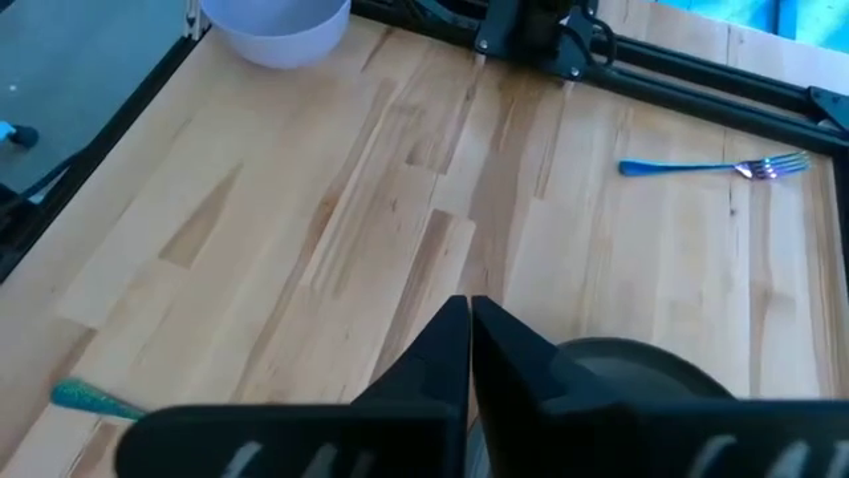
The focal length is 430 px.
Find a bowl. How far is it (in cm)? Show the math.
Pixel: (272, 45)
Opposite edges: (224, 34), (342, 34)
Apparent size = 342 − 224 = 118 px
Real size ≈ 11.2 cm
Depth = focal length × real size ÷ apparent size = 430 × 11.2 ÷ 118 = 40.8 cm
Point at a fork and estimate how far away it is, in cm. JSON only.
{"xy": [774, 166], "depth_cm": 47.9}
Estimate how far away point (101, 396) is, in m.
0.326
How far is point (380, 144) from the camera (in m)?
0.447
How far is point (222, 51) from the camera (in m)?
0.482
